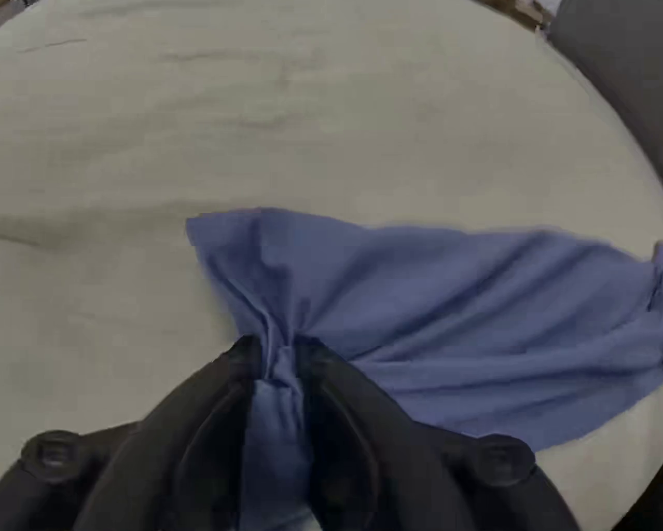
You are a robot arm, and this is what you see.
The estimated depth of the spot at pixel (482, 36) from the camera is 19 inches.
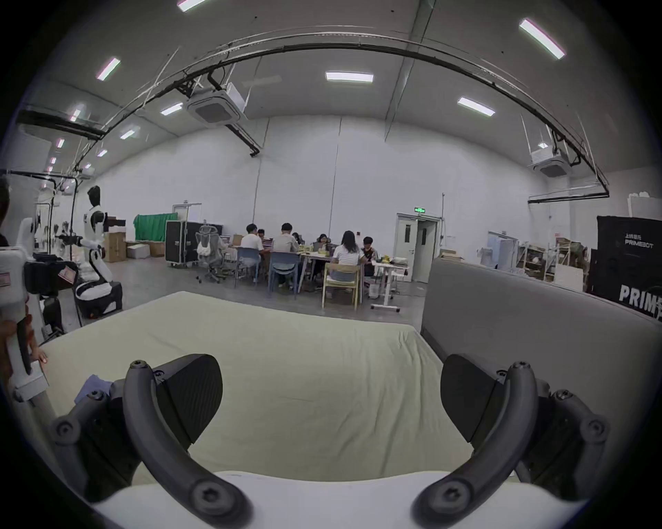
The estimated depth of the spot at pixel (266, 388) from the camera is 24 inches.
